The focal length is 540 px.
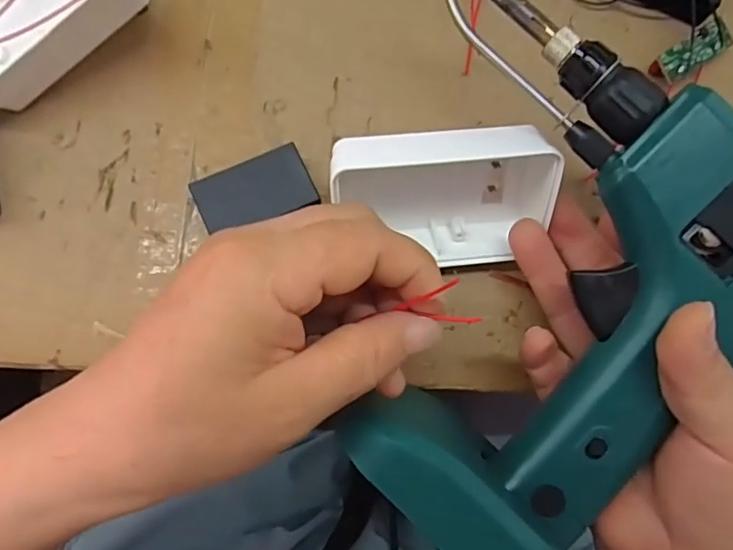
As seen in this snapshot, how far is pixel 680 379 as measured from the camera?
16.6 cm

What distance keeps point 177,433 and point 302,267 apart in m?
0.055

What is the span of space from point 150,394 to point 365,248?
69 mm

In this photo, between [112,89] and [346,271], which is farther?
[112,89]

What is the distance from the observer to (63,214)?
0.244 meters

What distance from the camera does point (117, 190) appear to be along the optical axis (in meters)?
0.247

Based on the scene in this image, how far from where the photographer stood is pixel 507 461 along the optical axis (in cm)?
20.0

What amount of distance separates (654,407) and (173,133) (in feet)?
0.752

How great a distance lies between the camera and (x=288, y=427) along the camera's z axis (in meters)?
0.154

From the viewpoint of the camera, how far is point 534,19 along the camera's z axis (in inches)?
7.57

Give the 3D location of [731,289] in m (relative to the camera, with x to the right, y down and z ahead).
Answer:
(0.124, 0.005, 0.177)

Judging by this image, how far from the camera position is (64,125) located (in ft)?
0.820

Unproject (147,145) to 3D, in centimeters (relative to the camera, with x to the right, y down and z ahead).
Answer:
(-9.9, -5.9, 25.0)

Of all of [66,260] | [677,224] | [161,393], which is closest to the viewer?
[161,393]

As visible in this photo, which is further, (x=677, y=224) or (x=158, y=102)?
(x=158, y=102)

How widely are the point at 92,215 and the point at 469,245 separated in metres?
0.168

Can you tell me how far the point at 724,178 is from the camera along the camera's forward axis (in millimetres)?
175

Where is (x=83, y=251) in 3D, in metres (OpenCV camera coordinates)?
(-0.124, -0.010, 0.243)

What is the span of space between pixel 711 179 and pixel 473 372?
4.79 inches

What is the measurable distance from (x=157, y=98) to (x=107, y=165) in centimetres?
3.8

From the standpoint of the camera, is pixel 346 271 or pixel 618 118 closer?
pixel 346 271

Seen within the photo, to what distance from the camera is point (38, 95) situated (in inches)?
9.73

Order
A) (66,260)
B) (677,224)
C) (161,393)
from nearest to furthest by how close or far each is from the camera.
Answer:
1. (161,393)
2. (677,224)
3. (66,260)
